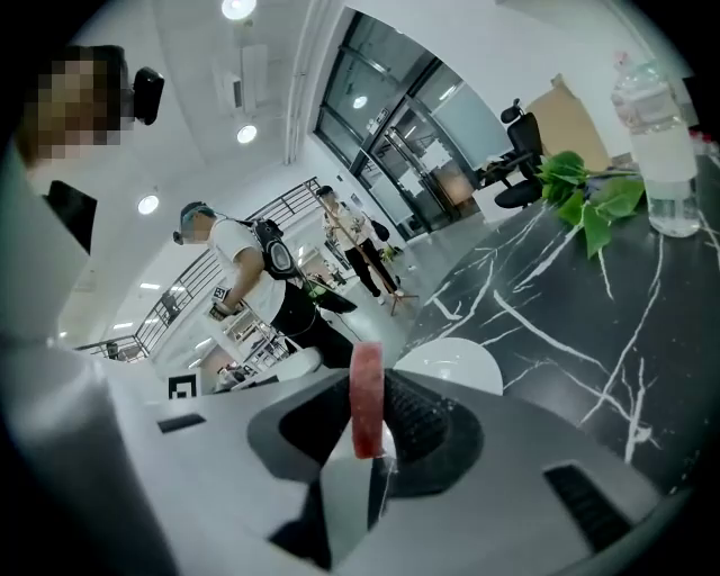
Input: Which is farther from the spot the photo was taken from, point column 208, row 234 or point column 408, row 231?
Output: point column 408, row 231
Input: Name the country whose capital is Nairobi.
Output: Nairobi is the capital of Kenya.
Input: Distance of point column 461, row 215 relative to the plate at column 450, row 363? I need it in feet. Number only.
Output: 12.5
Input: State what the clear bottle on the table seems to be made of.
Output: Clear plastic.
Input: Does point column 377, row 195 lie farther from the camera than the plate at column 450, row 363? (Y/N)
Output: Y
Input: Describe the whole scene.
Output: A wide, tilted view shows a bright indoor space with white walls, ceiling lights, railings and glass doors. A gripper is in the foreground beside a dark, white-veined tabletop with a white plate, green leaves and a clear bottle. Several people are in view, including one wearing a white T-shirt and a backpack.
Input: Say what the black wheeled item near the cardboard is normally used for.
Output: Sitting on, as at a desk.
